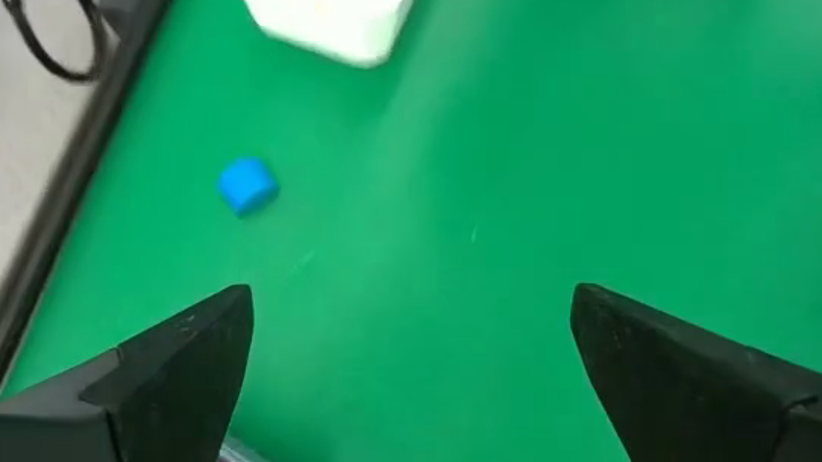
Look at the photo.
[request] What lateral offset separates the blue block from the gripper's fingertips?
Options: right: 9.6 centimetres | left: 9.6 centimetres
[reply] left: 9.6 centimetres
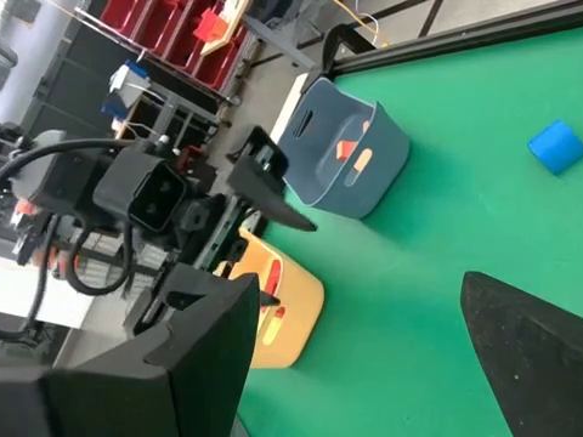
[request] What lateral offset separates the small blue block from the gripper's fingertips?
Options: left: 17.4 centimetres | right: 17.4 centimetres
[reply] right: 17.4 centimetres
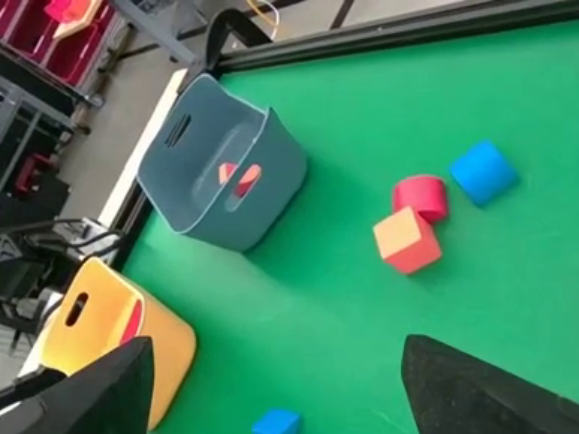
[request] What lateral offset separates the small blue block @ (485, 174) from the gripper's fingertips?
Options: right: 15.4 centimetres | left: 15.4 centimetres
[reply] right: 15.4 centimetres
